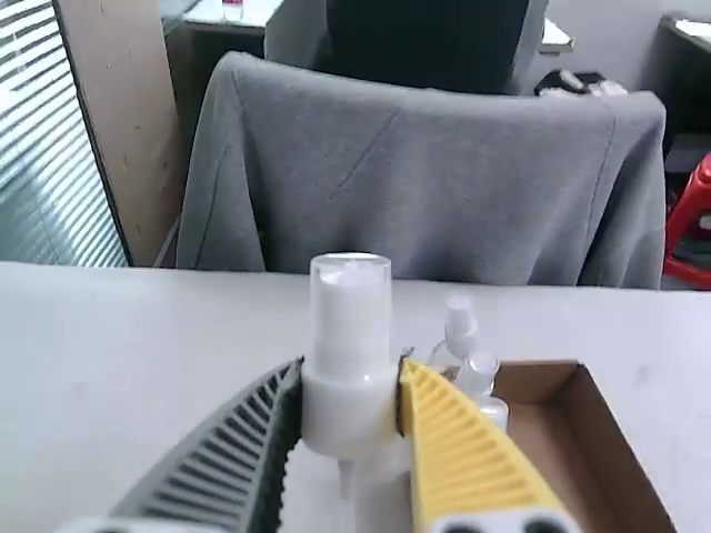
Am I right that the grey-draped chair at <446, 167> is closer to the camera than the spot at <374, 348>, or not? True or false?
false
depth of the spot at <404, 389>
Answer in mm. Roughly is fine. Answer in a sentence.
From the lens, the spot at <404, 389> is about 121 mm away.
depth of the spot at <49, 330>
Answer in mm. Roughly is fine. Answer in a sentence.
In this image, the depth of the spot at <49, 330> is roughly 492 mm.
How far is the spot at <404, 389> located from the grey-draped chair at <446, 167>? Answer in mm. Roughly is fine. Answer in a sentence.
The distance of the spot at <404, 389> from the grey-draped chair at <446, 167> is about 454 mm.
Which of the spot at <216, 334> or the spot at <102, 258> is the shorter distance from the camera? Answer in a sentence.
Of the spot at <216, 334> and the spot at <102, 258>, the lower depth value goes to the spot at <216, 334>.
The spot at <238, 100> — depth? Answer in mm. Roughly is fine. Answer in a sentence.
Looking through the camera, the spot at <238, 100> is about 515 mm away.
